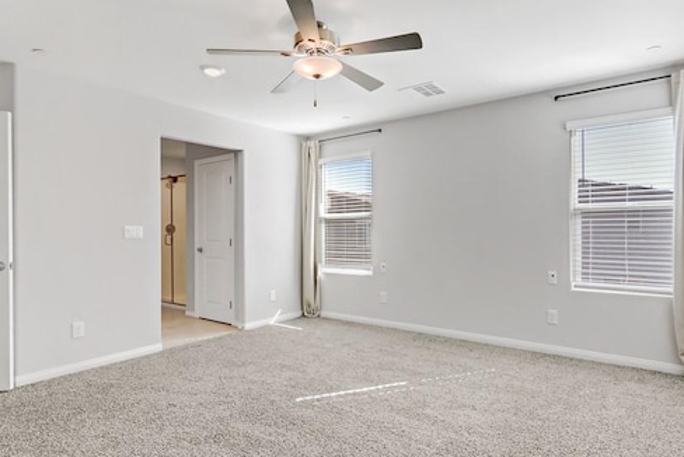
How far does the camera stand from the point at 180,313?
648 cm

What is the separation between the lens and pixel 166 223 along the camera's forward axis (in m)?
7.53

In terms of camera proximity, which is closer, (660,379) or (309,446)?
(309,446)

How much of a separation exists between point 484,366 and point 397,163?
8.31 ft

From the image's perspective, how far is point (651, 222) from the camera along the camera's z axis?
12.0 ft

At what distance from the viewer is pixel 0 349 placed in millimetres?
3369

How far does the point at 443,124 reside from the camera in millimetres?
4874

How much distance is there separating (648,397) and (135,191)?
454 centimetres

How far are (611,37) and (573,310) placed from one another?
2313mm

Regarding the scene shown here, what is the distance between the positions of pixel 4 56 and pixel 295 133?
126 inches

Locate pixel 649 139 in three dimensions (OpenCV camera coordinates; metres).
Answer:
(2.59, -0.75, 3.66)

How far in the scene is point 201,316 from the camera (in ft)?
19.6

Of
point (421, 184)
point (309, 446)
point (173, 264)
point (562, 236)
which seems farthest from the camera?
point (173, 264)

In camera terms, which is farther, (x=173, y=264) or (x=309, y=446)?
(x=173, y=264)

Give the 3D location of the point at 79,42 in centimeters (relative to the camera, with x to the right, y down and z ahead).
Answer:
(-181, -128, 313)

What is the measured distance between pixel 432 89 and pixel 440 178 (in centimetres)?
111

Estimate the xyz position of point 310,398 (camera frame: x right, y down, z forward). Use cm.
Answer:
(-22, 120, 311)

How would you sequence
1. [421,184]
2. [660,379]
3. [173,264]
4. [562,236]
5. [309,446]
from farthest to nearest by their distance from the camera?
[173,264] > [421,184] > [562,236] > [660,379] > [309,446]

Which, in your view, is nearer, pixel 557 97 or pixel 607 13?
pixel 607 13

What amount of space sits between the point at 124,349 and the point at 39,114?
2145 mm

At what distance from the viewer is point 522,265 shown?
4308 mm

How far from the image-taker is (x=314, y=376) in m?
3.60

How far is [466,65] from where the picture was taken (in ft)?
11.6
